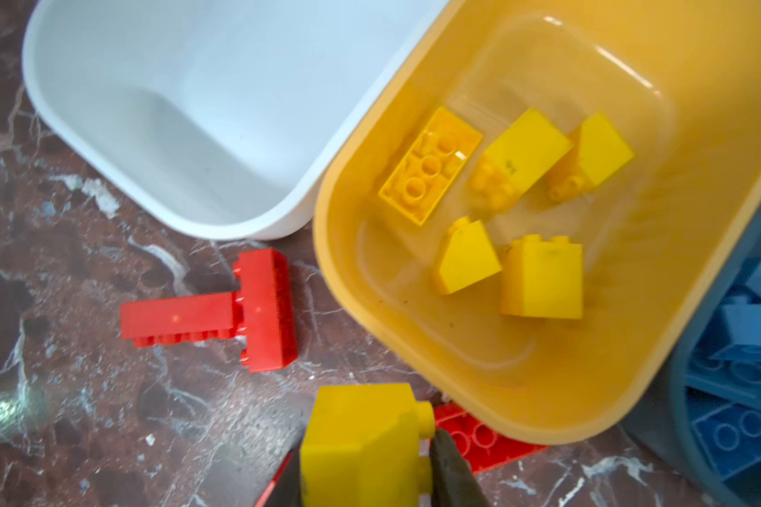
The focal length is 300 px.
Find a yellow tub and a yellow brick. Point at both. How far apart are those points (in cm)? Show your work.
Yellow tub: pixel (694, 73), depth ≈ 18.3 cm
Yellow brick: pixel (542, 267), depth ≈ 16.5 cm
Gap in the image plane ≈ 15.0 cm
Depth gap = 18.3 - 16.5 = 1.8 cm
Total distance = √(gap in the image plane² + depth gap²) = √(15.0² + 1.8²) = 15.1 cm
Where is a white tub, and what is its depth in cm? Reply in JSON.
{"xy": [208, 99], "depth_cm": 21.1}
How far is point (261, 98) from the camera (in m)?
0.210
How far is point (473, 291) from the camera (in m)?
0.195
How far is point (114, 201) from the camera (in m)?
0.208
